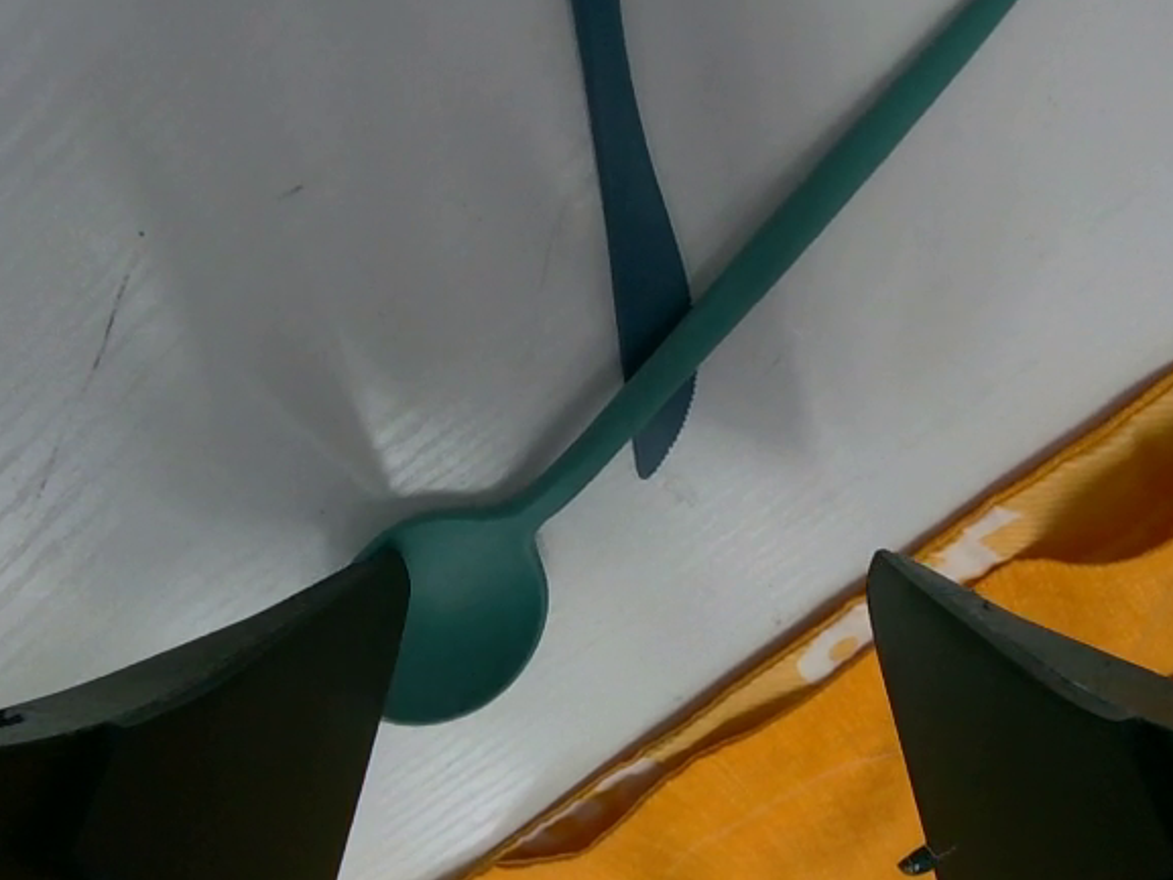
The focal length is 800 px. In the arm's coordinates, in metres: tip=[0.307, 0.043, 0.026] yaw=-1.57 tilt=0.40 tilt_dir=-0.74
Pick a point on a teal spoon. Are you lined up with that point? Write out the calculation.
Teal spoon: at (478, 582)
Going straight down, the gripper lands at: (612, 516)
Offset right in the image ≈ -0.028 m
Offset up in the image ≈ -0.006 m
Image right, in the arm's axes = (cos(yaw), sin(yaw)) = (cos(-1.57), sin(-1.57)) = (0.001, -1.000)
Image up, in the arm's axes = (-sin(yaw), cos(yaw)) = (1.000, 0.001)
Move = offset right × image right + offset up × image up = -0.028 × (0.001, -1.000) + (-0.006) × (1.000, 0.001) = (-0.006, 0.028) m
New position = tip + move = (0.307, 0.043) + (-0.006, 0.028) = (0.301, 0.071) m
Distance to move = √((-0.006)² + 0.028²) = 0.029 m
Lined up (within 0.02 m)? 0.029 ≥ 0.02, so no
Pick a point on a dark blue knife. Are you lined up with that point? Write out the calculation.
Dark blue knife: at (649, 281)
Going straight down, the gripper lands at: (612, 516)
Offset right in the image ≈ 0.007 m
Offset up in the image ≈ 0.049 m
Image right, in the arm's axes = (cos(yaw), sin(yaw)) = (cos(-1.57), sin(-1.57)) = (0.001, -1.000)
Image up, in the arm's axes = (-sin(yaw), cos(yaw)) = (1.000, 0.001)
Move = offset right × image right + offset up × image up = 0.007 × (0.001, -1.000) + 0.049 × (1.000, 0.001) = (0.049, -0.007) m
New position = tip + move = (0.307, 0.043) + (0.049, -0.007) = (0.356, 0.036) m
Distance to move = √(0.049² + (-0.007)²) = 0.049 m
Lined up (within 0.02 m)? 0.049 ≥ 0.02, so no
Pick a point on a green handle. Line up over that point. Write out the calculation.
Green handle: at (867, 145)
Going straight down, the gripper lands at: (612, 516)
Offset right in the image ≈ 0.044 m
Offset up in the image ≈ 0.070 m
Image right, in the arm's axes = (cos(yaw), sin(yaw)) = (cos(-1.57), sin(-1.57)) = (0.001, -1.000)
Image up, in the arm's axes = (-sin(yaw), cos(yaw)) = (1.000, 0.001)
Move = offset right × image right + offset up × image up = 0.044 × (0.001, -1.000) + 0.070 × (1.000, 0.001) = (0.070, -0.044) m
New position = tip + move = (0.307, 0.043) + (0.070, -0.044) = (0.377, -0.001) m
Distance to move = √(0.070² + (-0.044)²) = 0.083 m
Lined up before the move (within 0.02 m)? 0.083 ≥ 0.02, so no
